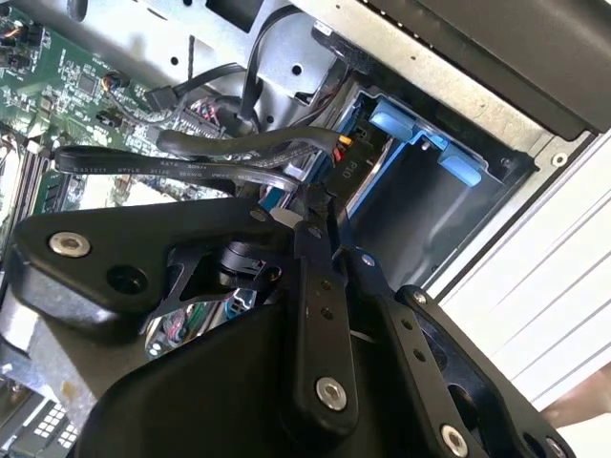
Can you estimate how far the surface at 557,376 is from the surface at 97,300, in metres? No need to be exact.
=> 0.45 m
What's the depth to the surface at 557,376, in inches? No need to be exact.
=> 15 in
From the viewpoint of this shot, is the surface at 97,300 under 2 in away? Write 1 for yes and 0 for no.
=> 0
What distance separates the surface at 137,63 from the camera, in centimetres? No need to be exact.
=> 28 cm
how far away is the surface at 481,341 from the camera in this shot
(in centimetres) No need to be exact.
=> 37 cm
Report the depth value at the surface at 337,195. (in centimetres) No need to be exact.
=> 15 cm
